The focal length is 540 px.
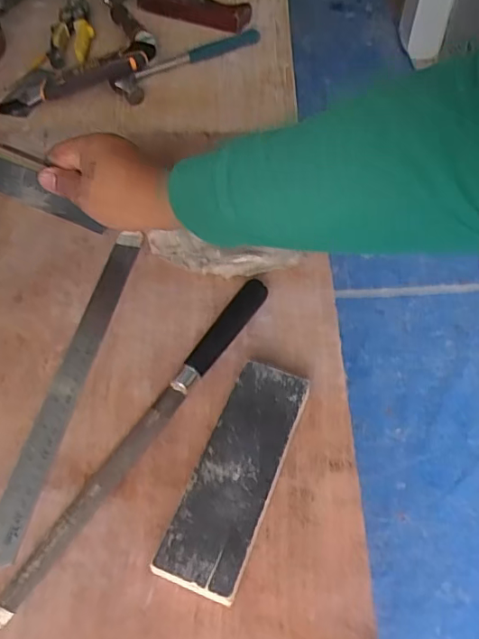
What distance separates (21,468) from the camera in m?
0.416

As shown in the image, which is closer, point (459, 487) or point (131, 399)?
point (131, 399)

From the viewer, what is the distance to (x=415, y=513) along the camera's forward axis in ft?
3.329

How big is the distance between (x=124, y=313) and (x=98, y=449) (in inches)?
5.45

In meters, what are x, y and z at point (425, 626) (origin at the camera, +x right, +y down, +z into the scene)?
(0.310, 0.513, 0.899)

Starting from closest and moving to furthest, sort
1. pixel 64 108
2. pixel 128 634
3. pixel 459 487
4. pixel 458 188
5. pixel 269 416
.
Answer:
pixel 458 188
pixel 128 634
pixel 269 416
pixel 64 108
pixel 459 487

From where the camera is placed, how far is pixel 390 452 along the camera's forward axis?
1086mm

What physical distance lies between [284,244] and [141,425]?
18.0 cm

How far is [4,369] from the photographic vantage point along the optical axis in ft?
1.556

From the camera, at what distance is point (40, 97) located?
74.2cm

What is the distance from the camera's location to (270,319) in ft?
1.665

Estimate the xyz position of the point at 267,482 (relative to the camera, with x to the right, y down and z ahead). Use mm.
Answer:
(20, 119, 395)

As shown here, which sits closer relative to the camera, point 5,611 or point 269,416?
point 5,611

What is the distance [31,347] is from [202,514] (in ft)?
0.735

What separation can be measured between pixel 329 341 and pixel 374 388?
74.5 cm

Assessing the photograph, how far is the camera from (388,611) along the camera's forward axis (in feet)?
2.999

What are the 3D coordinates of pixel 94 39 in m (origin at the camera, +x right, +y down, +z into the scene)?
(-0.228, -0.440, 0.864)

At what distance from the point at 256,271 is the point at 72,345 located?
187 millimetres

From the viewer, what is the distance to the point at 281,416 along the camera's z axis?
0.424 meters

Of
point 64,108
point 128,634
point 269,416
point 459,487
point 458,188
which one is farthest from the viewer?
point 459,487

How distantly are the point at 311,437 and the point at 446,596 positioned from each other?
0.688 meters

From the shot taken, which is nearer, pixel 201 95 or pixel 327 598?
pixel 327 598

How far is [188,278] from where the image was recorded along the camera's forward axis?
0.537 m
